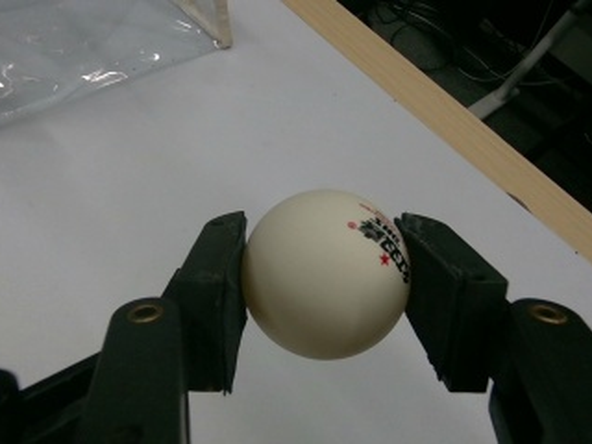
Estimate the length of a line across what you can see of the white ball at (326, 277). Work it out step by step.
True span ≈ 3.6 cm
Endpoints: (326, 191), (326, 359)
Span in pixels = 359 - 191 = 168 px
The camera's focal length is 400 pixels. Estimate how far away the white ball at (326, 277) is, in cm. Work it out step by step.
Depth = focal length * true span / span in pixels = 400 * 3.6 / 168 = 8.6 cm
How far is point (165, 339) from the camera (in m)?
0.062
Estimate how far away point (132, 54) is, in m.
0.320
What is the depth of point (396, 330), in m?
0.252
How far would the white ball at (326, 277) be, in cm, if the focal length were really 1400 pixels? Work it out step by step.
Depth = focal length * true span / span in pixels = 1400 * 3.6 / 168 = 30.0 cm
